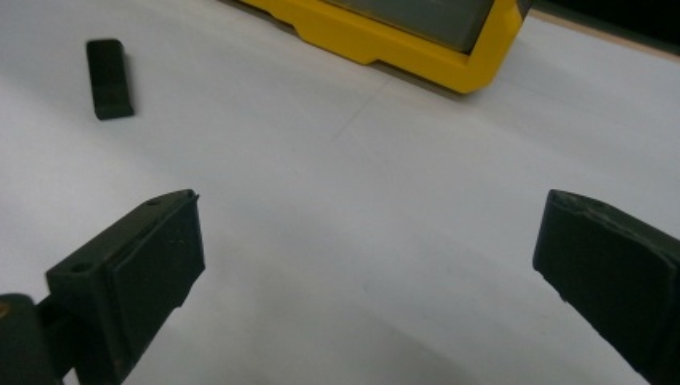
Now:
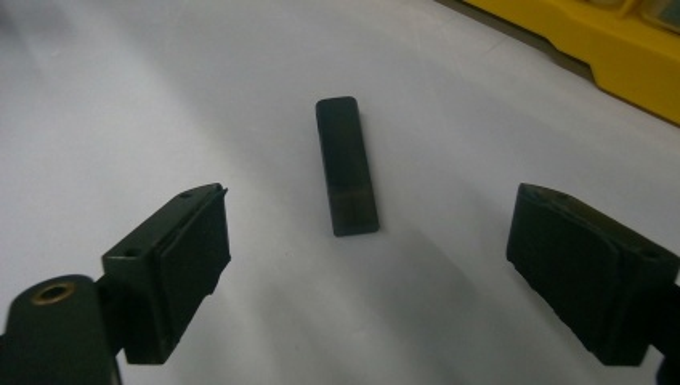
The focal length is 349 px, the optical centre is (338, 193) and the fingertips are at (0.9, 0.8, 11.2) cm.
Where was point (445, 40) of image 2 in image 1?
[202, 15]
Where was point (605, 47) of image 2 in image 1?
[298, 12]
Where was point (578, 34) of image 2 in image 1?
[280, 5]
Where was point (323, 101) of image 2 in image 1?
[91, 43]
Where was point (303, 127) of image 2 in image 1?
[75, 62]
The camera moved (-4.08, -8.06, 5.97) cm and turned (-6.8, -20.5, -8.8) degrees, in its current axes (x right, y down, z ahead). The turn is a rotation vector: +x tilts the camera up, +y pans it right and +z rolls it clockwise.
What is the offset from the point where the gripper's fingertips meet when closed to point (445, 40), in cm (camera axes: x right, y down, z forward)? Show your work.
Same point in image 1: (202, 15)
Lens distortion: small
Corrected for the turn = (202, 15) rotated by (6.8, 20.5, 8.8) degrees = (360, -38)
Disparity in x = 360 − 445 = -85 px
Pixels from centre = 360 − 338 = 22 px
Depth = (focal length × move right − pixels from centre × move ahead) / disparity = (349 × (-4.08) − 22 × 5.97) / (-85) = (-1423.92 − 131.34) / (-85) = -1555.26 / (-85) = 18.3 cm
Right of the camera = (x − centre x) × depth / focal length = (445 − 338) × 18.3 / 349 = 5.6 cm
Down from the camera = (y − centre y) × depth / focal length = (40 − 193) × 18.3 / 349 = -8.0 cm
Offset = (right, down, depth) − fingertips = (5.6, -8.0, 18.3) − (0.9, 0.8, 11.2) = (4.7, -8.8, 7.1) cm
Between the fingers? no
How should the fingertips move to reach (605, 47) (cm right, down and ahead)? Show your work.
Same point in image 1: (298, 12)
Lens distortion: small
Corrected for the turn = (298, 12) rotated by (6.8, 20.5, 8.8) degrees = (462, -48)
Disparity in x = 462 − 605 = -143 px
Pixels from centre = 462 − 338 = 124 px
Depth = (focal length × move right − pixels from centre × move ahead) / disparity = (349 × (-4.08) − 124 × 5.97) / (-143) = (-1423.92 − 740.28) / (-143) = -2164.2 / (-143) = 15.1 cm
Right of the camera ≈ 11.7 cm
Down from the camera ≈ -6.4 cm
Offset = (right, down, depth) − fingertips = (11.7, -6.4, 15.1) − (0.9, 0.8, 11.2) = (10.8, -7.2, 3.9) cm
Between the fingers? no
